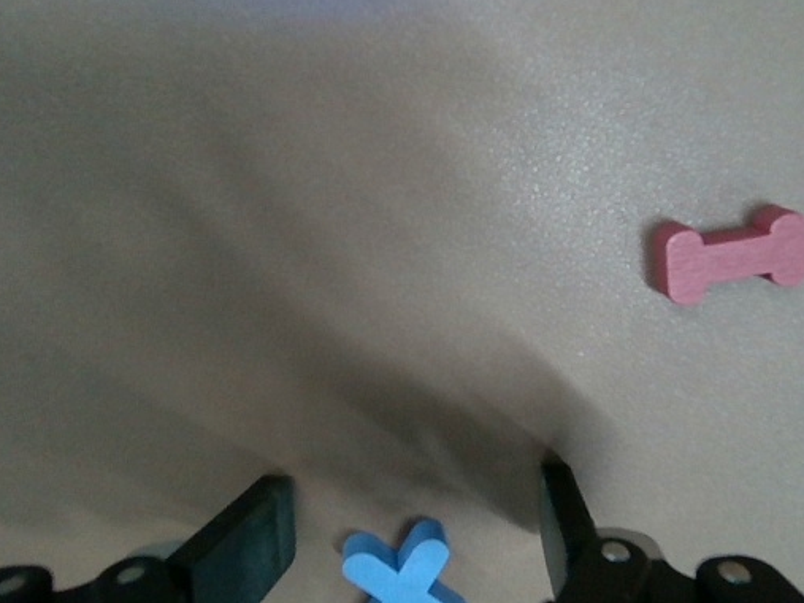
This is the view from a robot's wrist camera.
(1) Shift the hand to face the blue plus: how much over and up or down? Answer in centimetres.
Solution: left by 0.1 centimetres, down by 1.1 centimetres
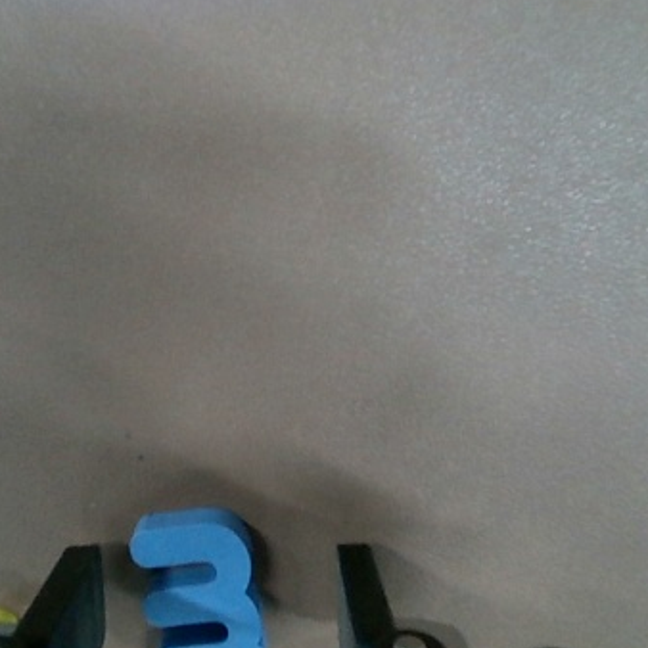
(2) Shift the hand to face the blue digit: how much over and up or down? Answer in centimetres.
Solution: left by 0.2 centimetres, down by 0.1 centimetres
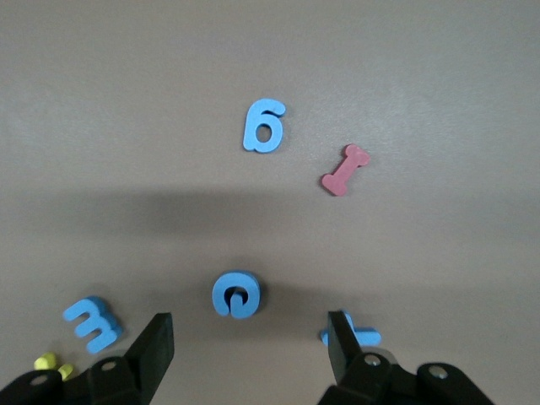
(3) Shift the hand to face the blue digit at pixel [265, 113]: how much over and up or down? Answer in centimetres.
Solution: right by 0.7 centimetres, up by 11.1 centimetres
